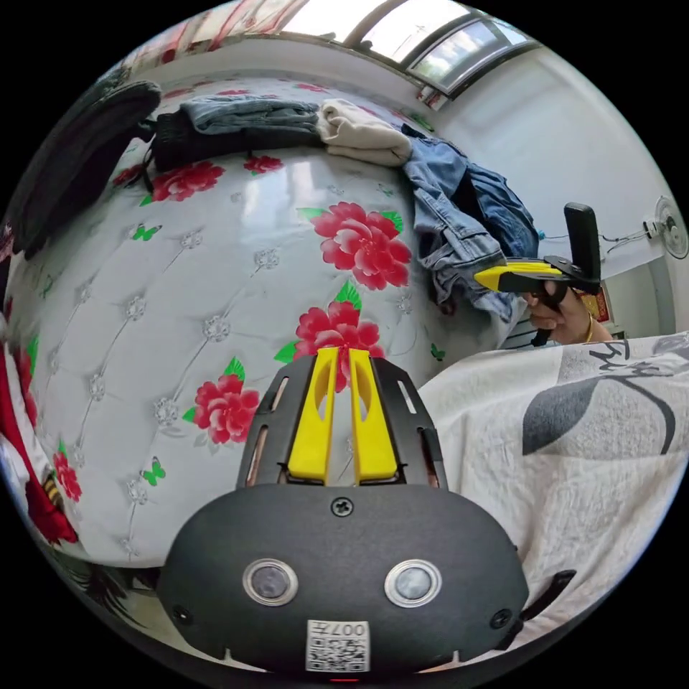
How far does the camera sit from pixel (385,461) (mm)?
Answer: Maybe 64 mm.
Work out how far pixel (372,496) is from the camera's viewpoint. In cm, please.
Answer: The depth is 4.8 cm.
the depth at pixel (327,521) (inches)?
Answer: About 1.7 in from the camera.
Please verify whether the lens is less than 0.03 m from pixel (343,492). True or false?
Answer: false
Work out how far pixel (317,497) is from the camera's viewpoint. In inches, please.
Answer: Approximately 1.9 in.
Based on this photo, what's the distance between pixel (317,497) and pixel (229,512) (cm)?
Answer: 2.7 cm
